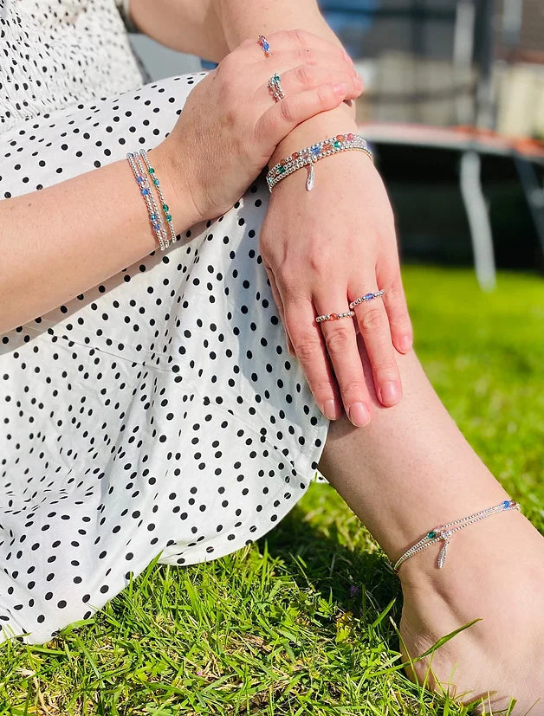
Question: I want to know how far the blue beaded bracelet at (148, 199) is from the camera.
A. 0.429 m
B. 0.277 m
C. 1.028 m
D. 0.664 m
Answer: D

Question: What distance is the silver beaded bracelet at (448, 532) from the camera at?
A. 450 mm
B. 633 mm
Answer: B

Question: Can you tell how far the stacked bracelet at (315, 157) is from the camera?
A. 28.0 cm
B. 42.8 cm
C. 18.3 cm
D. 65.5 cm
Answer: D

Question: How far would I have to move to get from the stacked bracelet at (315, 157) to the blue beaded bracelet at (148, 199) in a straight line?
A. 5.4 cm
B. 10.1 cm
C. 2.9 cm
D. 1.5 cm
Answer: B

